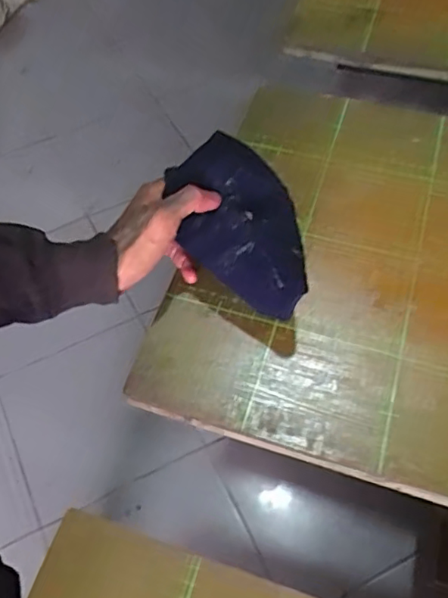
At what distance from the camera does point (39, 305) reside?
46.5cm

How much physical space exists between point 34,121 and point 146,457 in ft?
4.407

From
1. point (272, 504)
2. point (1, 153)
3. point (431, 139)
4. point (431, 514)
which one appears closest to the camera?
point (431, 139)

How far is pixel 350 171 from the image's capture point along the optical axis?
584mm

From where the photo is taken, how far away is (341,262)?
21.01 inches

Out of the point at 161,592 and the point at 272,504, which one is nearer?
the point at 161,592

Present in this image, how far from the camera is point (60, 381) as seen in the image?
1.419 meters

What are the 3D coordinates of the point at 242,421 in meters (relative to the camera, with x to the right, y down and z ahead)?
(0.014, 0.092, 0.451)

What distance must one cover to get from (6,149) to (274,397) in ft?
5.894

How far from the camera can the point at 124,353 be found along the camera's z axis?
4.628 ft

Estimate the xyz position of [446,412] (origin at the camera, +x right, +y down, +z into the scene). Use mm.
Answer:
(167, 86, 455)

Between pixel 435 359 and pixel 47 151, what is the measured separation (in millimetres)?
1872

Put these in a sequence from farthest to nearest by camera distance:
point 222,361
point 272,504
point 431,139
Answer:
1. point 272,504
2. point 431,139
3. point 222,361

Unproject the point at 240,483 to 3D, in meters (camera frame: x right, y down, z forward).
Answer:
(0.037, 0.424, 1.375)

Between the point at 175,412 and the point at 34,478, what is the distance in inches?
40.93

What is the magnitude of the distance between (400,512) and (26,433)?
33.47 inches

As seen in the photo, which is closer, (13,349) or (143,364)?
(143,364)

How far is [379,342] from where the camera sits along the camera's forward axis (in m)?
0.486

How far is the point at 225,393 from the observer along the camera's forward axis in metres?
0.463

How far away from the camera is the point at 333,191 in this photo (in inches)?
23.43

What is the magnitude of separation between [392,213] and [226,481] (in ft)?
3.124

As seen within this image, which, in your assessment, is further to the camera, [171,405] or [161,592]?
[171,405]

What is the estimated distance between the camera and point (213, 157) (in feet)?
1.657
